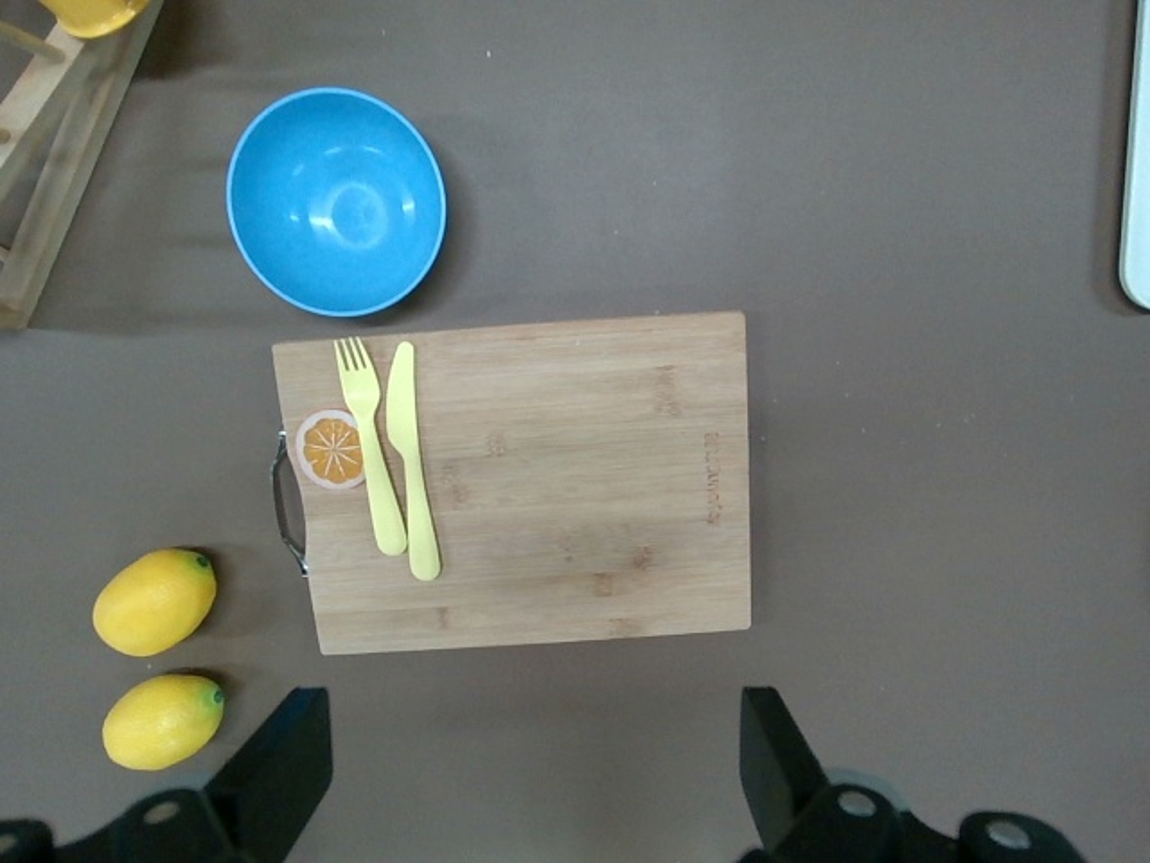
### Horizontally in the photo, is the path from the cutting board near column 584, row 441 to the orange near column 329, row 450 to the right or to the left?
left

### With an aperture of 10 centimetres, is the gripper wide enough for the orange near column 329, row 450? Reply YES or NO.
YES

